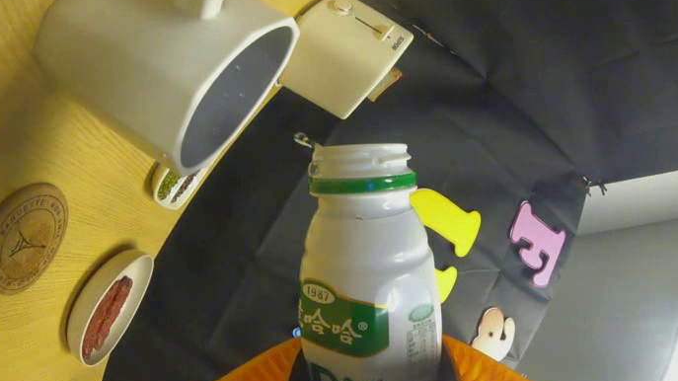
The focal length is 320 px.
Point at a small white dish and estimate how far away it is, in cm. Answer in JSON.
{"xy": [127, 264], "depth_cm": 29.4}
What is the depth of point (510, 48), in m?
1.040
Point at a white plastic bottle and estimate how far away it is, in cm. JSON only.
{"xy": [368, 313], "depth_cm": 9.4}
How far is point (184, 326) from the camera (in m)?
0.644
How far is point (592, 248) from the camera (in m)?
2.621
